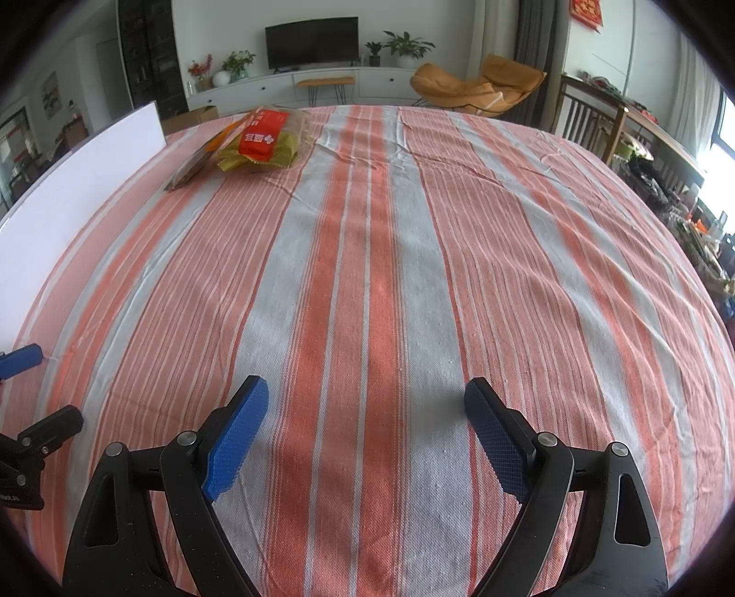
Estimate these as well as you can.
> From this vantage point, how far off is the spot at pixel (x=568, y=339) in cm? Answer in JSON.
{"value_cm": 13.0}
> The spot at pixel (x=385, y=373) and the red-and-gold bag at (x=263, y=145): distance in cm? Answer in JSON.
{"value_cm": 21.0}
